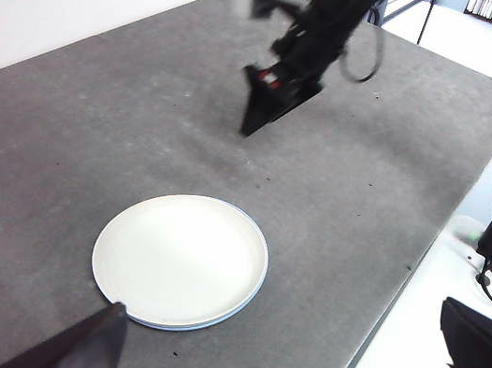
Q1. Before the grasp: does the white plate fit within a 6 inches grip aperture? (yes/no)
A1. No.

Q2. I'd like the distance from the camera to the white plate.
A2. About 21.4 inches.

